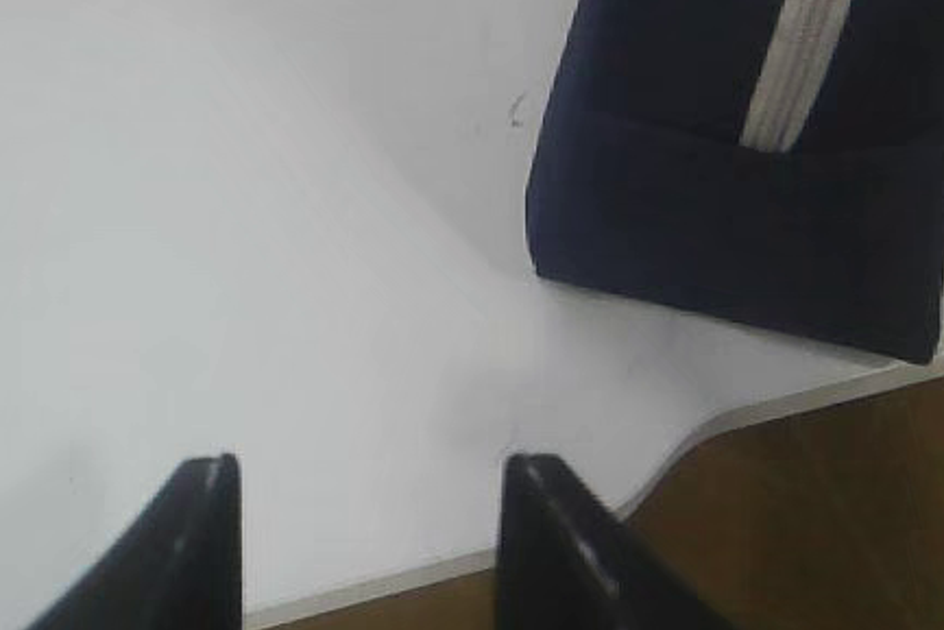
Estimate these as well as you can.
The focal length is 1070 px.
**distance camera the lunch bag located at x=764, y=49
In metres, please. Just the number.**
0.281

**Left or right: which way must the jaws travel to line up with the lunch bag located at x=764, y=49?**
right

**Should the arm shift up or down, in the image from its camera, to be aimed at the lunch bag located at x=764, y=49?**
up

